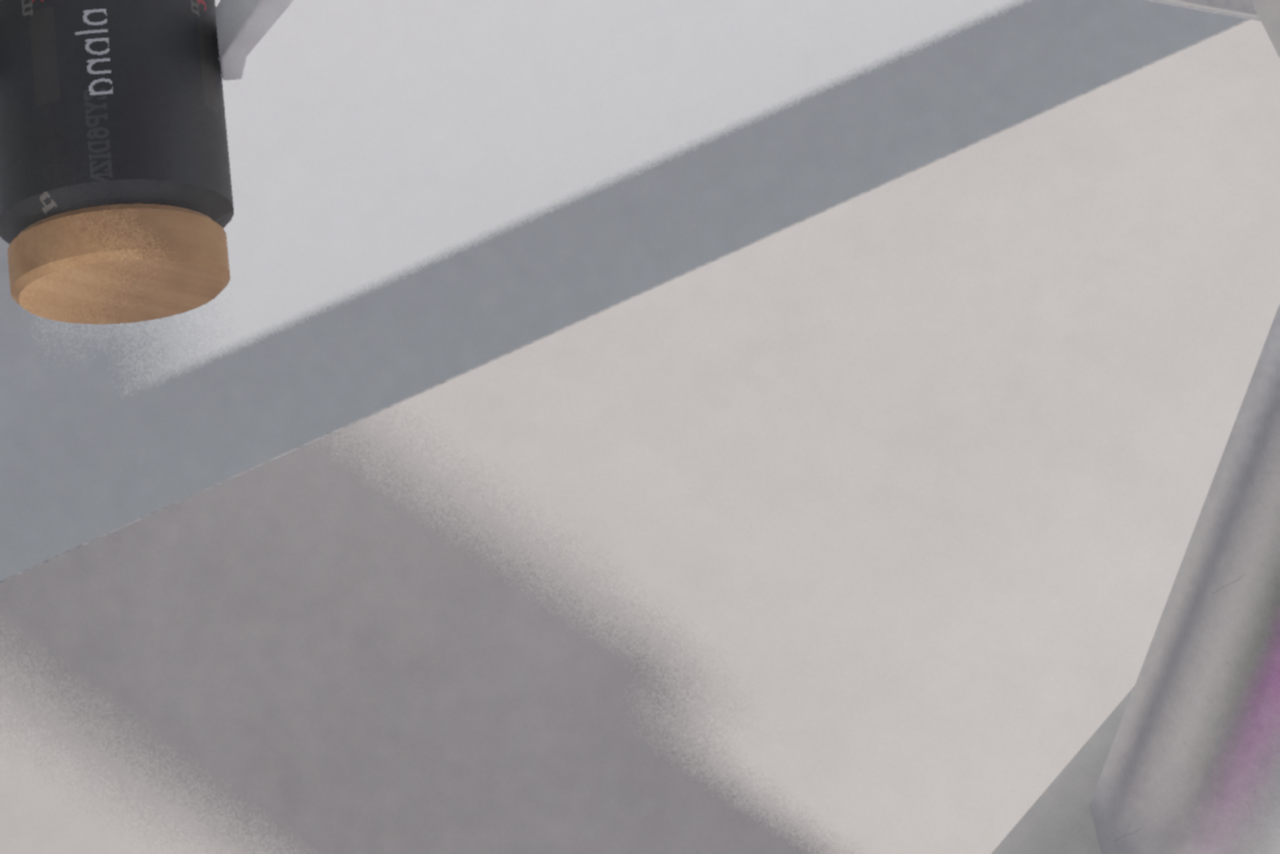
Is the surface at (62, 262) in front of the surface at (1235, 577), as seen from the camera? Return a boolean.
false
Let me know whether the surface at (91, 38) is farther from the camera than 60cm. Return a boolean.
true
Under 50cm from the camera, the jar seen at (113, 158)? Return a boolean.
false
